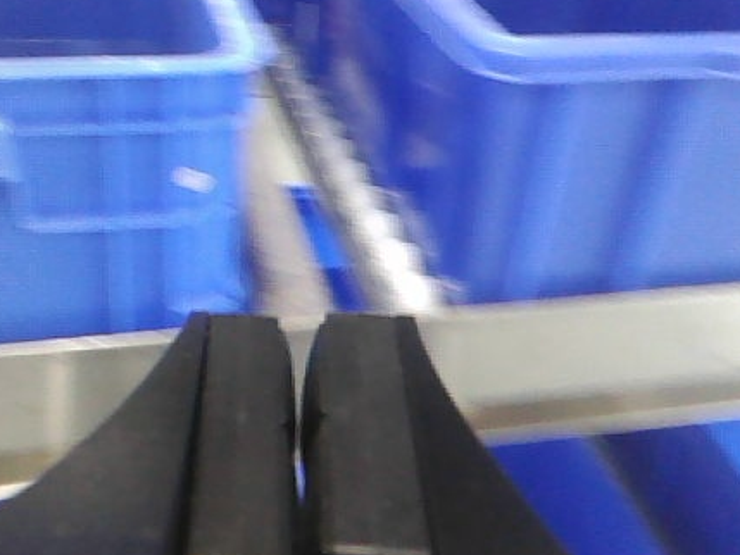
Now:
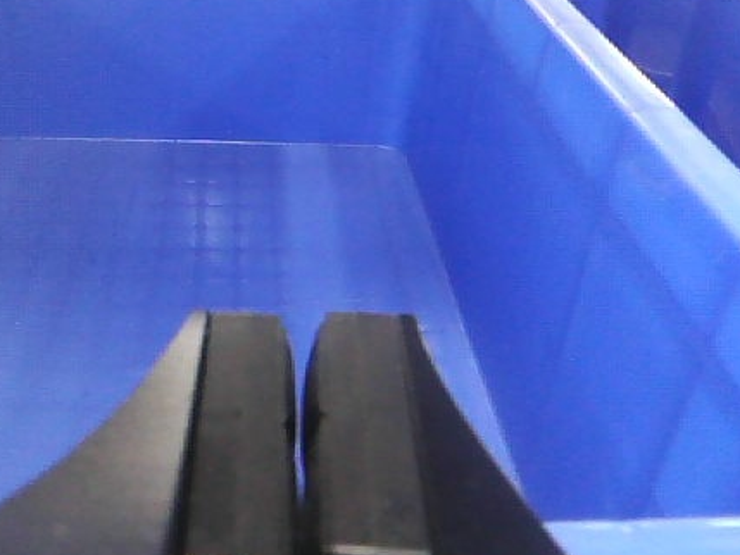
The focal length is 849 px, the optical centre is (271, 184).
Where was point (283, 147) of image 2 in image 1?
[68, 43]
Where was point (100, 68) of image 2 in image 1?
out of view
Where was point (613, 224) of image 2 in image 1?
[194, 24]
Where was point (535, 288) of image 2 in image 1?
hidden
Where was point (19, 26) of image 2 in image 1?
out of view
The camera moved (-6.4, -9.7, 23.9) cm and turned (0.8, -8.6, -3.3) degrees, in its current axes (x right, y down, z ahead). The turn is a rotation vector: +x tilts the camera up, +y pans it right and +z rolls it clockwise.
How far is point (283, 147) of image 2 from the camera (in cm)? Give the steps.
Match in image 1: (68, 43)
Lens distortion: small
Corrected for the turn = (68, 43) rotated by (-0.8, 8.6, 3.3) degrees = (207, 51)
Parallax in y = 51 - 147 = -96 px
Pixels from centre = 51 - 184 = -133 px
Depth = (focal length * move down - pixels from centre * move ahead) / parallax = (849 * (-9.7) - (-133) * 23.9) / (-96) = (-8235.3 - (-3178.7)) / (-96) = -5056.6 / (-96) = 52.7 cm
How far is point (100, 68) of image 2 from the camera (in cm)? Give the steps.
Match in image 1: out of view, so can't triangulate
Depth by eye: about 50.5 cm
